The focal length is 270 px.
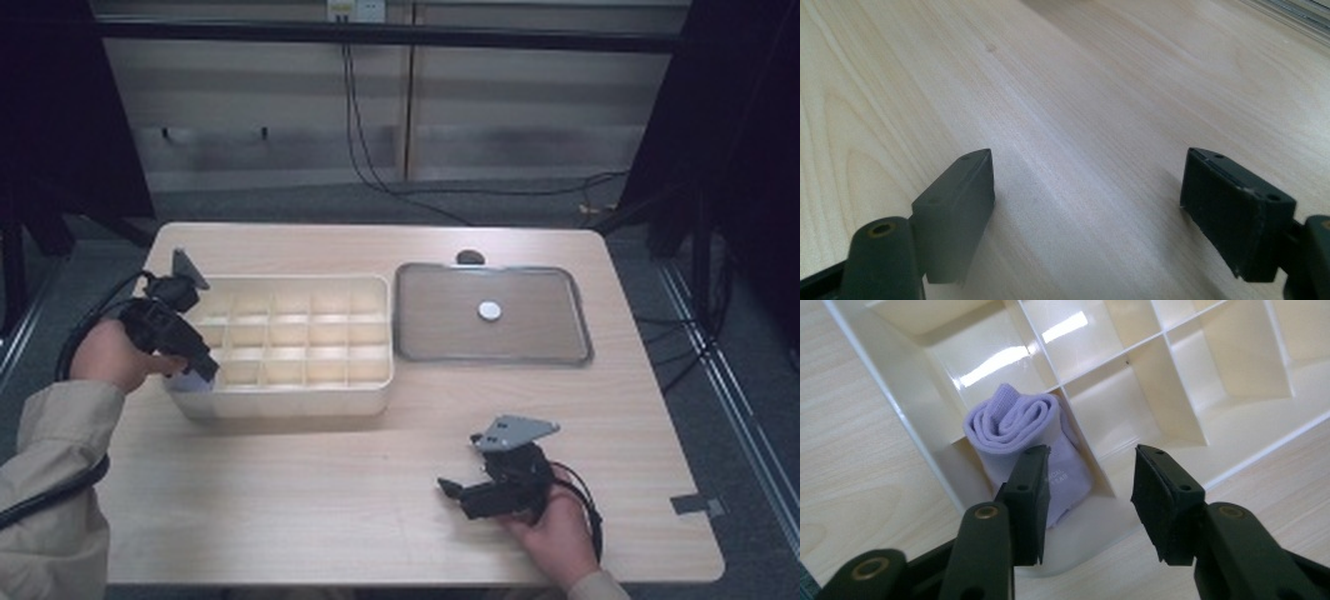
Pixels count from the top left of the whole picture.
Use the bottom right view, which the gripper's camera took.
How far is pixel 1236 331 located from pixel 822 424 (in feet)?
0.82

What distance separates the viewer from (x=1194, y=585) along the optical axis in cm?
21.8

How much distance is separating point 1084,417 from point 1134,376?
0.04 metres

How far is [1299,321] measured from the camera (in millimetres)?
181

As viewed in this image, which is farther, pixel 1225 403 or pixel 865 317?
pixel 1225 403

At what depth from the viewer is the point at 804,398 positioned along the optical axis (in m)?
0.15

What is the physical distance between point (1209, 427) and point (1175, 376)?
48mm

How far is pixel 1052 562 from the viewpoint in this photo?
118 millimetres

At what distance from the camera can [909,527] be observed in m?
0.17

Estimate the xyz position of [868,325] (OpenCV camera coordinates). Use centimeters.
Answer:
(-7.4, -4.7, 10.0)

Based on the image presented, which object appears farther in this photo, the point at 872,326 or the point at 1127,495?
the point at 1127,495

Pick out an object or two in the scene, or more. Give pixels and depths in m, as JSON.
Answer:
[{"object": "rolled lilac sock", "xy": [1014, 424], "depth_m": 0.104}]

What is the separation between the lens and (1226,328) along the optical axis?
0.17 meters

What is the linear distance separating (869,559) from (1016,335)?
0.474 ft

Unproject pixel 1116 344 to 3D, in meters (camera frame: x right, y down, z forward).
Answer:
(0.034, -0.069, 0.176)

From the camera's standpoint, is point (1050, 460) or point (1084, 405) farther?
point (1084, 405)

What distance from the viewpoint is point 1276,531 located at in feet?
0.73

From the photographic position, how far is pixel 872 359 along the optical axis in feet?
0.30
